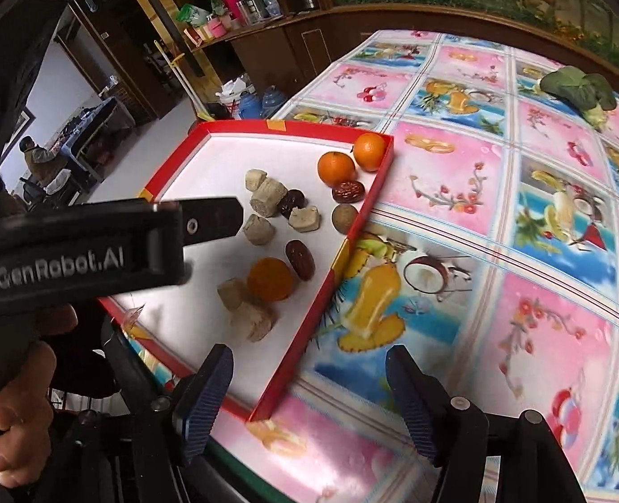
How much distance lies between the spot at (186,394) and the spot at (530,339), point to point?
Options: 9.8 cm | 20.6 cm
20.6 cm
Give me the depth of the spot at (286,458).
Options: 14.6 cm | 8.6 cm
14.6 cm
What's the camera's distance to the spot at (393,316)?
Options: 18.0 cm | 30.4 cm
18.0 cm
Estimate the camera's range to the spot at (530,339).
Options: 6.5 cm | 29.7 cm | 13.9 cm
13.9 cm
